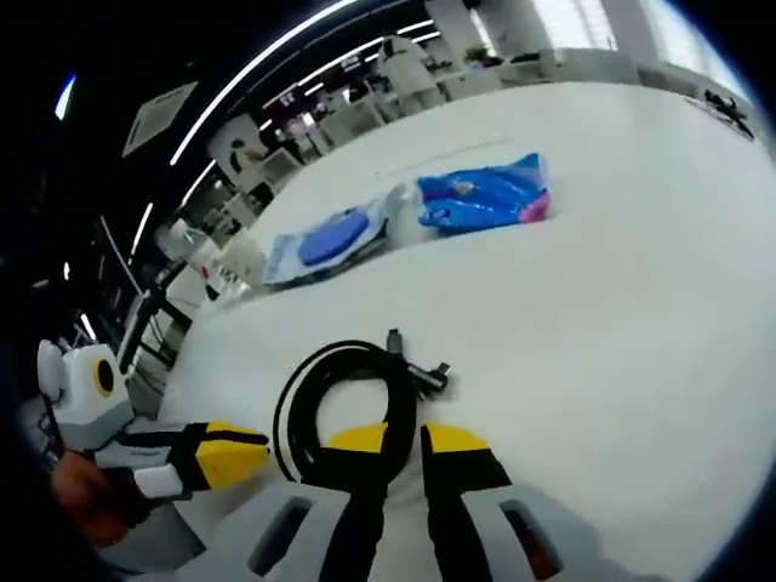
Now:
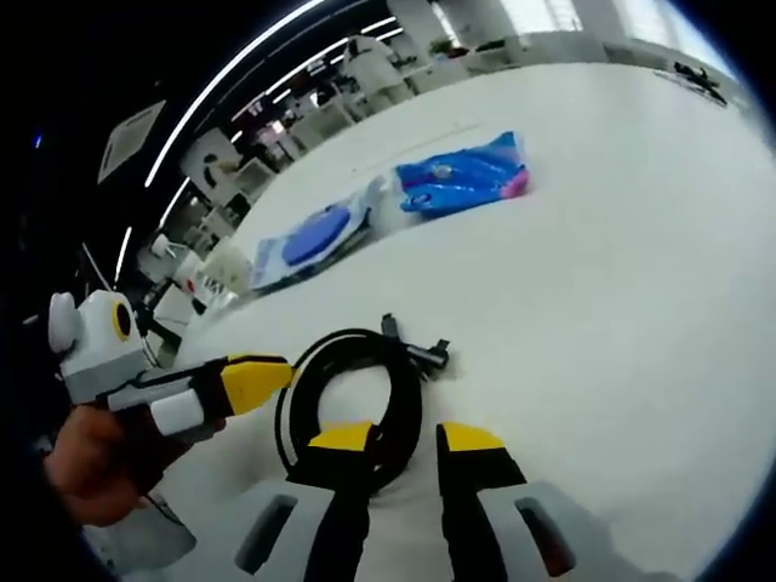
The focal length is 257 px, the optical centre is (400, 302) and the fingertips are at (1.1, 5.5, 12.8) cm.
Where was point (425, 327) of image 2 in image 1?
[429, 346]
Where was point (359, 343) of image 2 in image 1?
[361, 355]
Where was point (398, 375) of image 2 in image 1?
[396, 390]
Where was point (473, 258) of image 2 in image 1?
[484, 281]
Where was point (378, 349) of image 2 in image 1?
[380, 363]
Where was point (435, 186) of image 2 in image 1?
[455, 202]
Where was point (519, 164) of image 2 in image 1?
[541, 187]
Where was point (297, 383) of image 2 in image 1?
[297, 389]
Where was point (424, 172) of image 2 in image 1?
[445, 187]
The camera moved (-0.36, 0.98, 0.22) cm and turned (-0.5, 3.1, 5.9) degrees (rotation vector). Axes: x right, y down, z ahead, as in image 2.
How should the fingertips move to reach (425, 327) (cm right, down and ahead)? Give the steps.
In image 1: (429, 346)
Lens distortion: small
Corrected for the turn = (429, 346) rotated by (0.5, -3.1, -5.9) degrees = (419, 341)
Shift in y = 341 - 327 = 14 px
Pixels from centre = 341 - 302 = 39 px
Depth = (focal length × move down - pixels from centre × move ahead) / shift = (257 × 0.98 - 39 × 0.22) / 14 = (251.86 - 8.58) / 14 = 243.28 / 14 = 17.4 cm
Right of the camera = (x - centre x) × depth / focal length = (425 - 400) × 17.4 / 257 = 1.7 cm
Down from the camera = (y - centre y) × depth / focal length = (327 - 302) × 17.4 / 257 = 1.7 cm
From the fingertips = (right, down, depth) - fingertips = (1.7, 1.7, 17.4) - (1.1, 5.5, 12.8) = (0.6, -3.8, 4.6) cm
Between the fingers? no
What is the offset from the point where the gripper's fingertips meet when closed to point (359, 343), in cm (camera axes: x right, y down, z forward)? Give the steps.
In image 1: (361, 355)
Lens distortion: small
Corrected for the turn = (361, 355) rotated by (0.5, -3.1, -5.9) degrees = (352, 358)
Shift in y = 358 - 343 = 15 px
Pixels from centre = 358 - 302 = 56 px
Depth = (focal length × move down - pixels from centre × move ahead) / shift = (257 × 0.98 - 56 × 0.22) / 15 = (251.86 - 12.32) / 15 = 239.54 / 15 = 16.0 cm
Right of the camera = (x - centre x) × depth / focal length = (359 - 400) × 16.0 / 257 = -2.6 cm
Down from the camera = (y - centre y) × depth / focal length = (343 - 302) × 16.0 / 257 = 2.6 cm
From the fingertips = (right, down, depth) - fingertips = (-2.6, 2.6, 16.0) - (1.1, 5.5, 12.8) = (-3.7, -2.9, 3.2) cm
Between the fingers? no
